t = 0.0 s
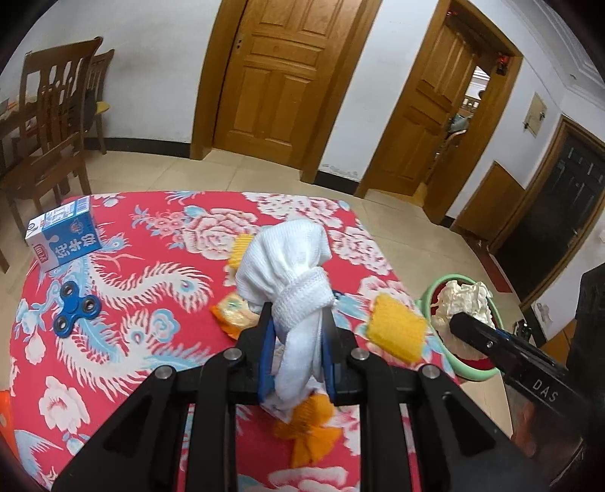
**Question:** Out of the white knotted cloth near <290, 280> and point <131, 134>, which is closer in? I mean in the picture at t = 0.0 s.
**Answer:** The white knotted cloth near <290, 280>

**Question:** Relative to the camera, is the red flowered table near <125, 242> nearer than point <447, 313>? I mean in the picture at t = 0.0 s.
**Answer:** No

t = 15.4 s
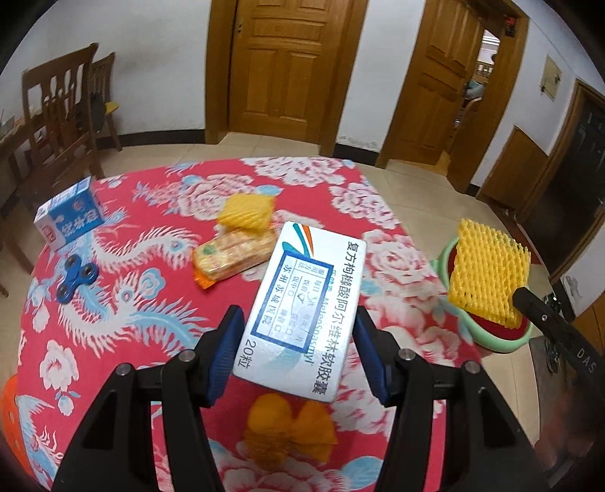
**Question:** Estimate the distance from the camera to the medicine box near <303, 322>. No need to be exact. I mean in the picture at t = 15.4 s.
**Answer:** 0.1 m

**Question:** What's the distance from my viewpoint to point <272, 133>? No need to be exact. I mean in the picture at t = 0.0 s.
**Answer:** 1.7 m

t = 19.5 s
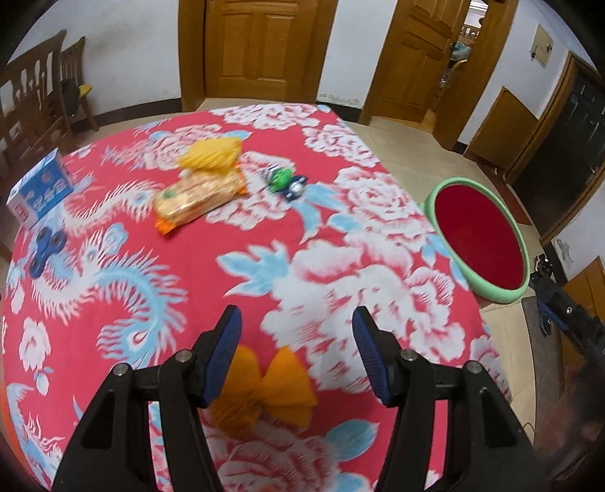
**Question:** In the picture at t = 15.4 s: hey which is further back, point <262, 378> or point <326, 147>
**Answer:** Point <326, 147>

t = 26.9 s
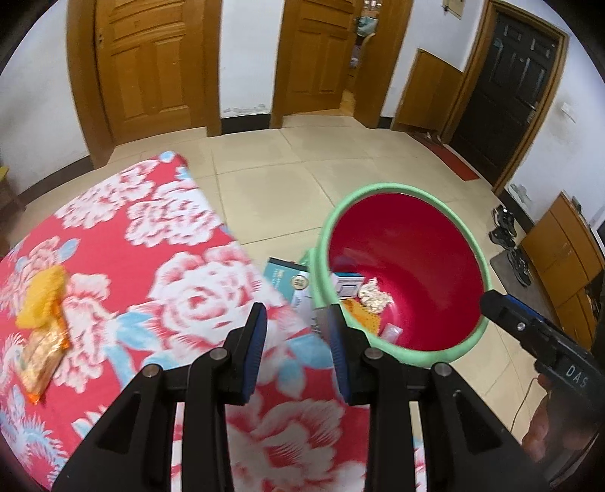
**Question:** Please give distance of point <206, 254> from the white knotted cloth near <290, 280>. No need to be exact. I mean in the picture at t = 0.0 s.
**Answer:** 0.2 m

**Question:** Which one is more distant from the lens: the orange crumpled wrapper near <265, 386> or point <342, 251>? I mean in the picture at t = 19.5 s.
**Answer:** Point <342, 251>

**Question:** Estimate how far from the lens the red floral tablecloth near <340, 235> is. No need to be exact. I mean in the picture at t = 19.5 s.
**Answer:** 0.2 m

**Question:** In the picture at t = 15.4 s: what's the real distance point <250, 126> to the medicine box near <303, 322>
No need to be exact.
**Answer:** 2.0 m

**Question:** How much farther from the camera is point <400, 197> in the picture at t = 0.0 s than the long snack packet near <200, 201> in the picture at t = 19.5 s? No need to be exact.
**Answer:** 2.0 m

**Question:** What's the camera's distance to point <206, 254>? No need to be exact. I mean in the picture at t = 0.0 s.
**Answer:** 0.3 m

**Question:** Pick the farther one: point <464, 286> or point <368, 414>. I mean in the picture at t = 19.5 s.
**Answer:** Point <464, 286>

